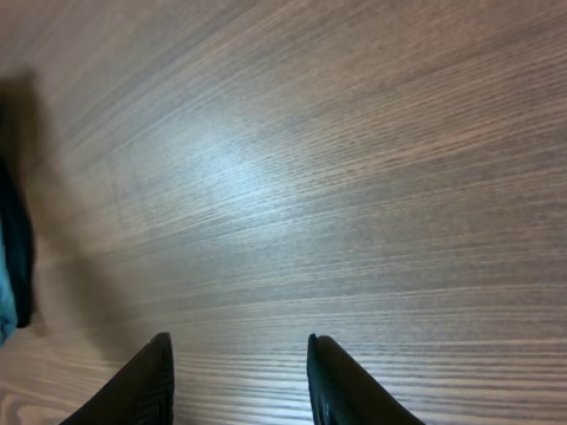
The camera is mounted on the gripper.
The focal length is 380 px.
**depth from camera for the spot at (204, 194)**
346 millimeters.

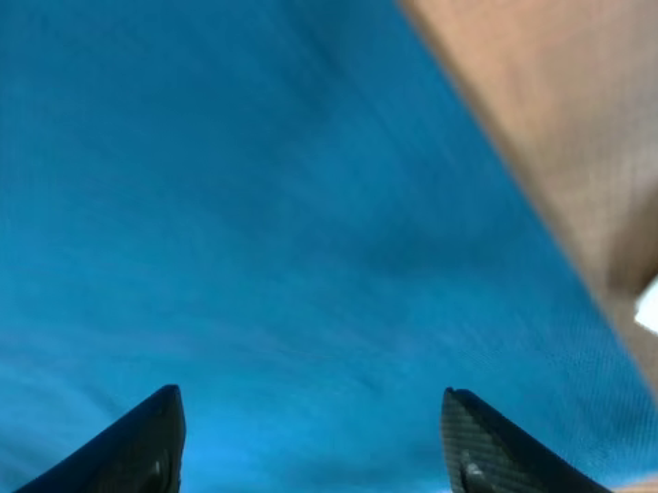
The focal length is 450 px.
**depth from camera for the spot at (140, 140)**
123 millimeters.

